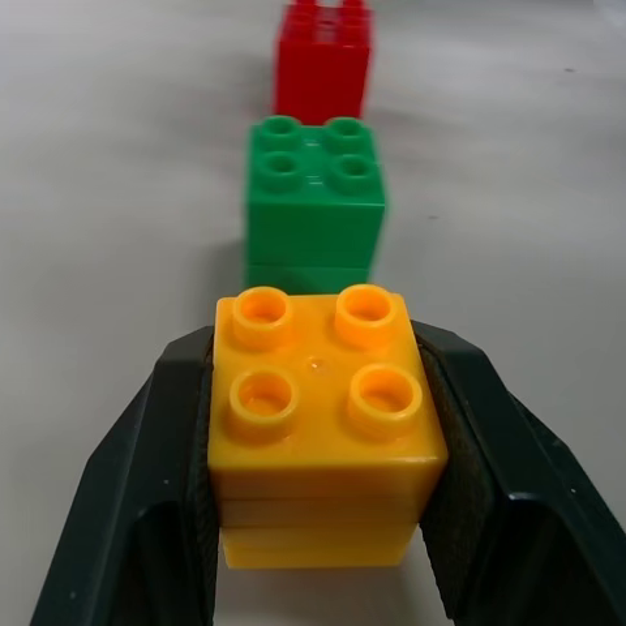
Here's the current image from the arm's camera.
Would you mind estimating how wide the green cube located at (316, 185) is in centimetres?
2.9cm
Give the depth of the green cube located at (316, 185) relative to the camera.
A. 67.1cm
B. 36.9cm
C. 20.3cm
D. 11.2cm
D
